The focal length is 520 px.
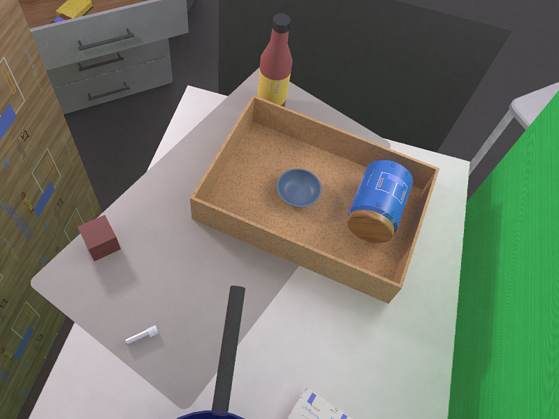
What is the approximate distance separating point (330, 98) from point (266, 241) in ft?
2.002

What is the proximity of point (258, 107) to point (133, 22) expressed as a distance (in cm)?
80.2

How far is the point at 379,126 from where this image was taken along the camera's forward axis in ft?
4.639

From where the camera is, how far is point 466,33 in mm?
1103

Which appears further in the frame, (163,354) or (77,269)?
(77,269)

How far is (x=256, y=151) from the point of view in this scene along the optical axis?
1.028 meters

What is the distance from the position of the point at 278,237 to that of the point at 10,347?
3.127 feet

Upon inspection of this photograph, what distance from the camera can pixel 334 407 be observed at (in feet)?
2.560

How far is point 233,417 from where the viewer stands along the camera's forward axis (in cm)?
68.4

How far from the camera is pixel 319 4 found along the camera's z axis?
1136mm

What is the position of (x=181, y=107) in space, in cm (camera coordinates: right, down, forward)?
(-20.2, -21.0, 106.8)

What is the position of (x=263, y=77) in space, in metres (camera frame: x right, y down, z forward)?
(-0.031, -0.251, 0.983)

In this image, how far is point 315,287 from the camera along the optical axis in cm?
90.2

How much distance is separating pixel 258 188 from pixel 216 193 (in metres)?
0.081

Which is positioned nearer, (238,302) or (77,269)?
(238,302)

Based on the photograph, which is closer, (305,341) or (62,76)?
(305,341)

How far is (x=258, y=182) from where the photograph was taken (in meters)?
0.993
